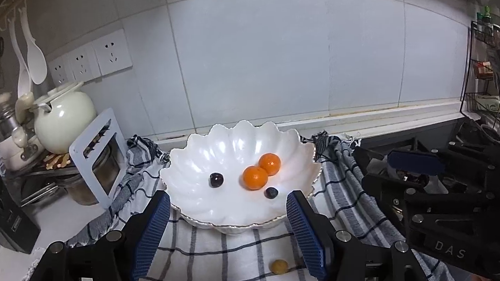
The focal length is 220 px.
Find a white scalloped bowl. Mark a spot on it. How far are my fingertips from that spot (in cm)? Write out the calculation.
Where the fingertips would meet: at (227, 194), depth: about 13.1 cm
White scalloped bowl: at (195, 152), depth: about 45.6 cm
Forward = object depth - fingertip depth = 45.6 - 13.1 = 32.5 cm
Right of the fingertips: about -7.0 cm
Down from the fingertips: about -0.3 cm
Distance = sqrt(forward^2 + right^2 + down^2) = sqrt(32.5^2 + (-7.0)^2 + (-0.3)^2) = 33.2 cm
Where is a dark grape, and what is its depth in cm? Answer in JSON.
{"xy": [215, 179], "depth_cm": 40.5}
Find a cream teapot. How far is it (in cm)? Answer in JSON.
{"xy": [63, 117], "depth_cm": 33.6}
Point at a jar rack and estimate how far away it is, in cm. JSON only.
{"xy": [98, 156], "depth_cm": 37.4}
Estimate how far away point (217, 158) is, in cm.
47.0
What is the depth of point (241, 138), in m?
0.491
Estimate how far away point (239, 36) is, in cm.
41.1
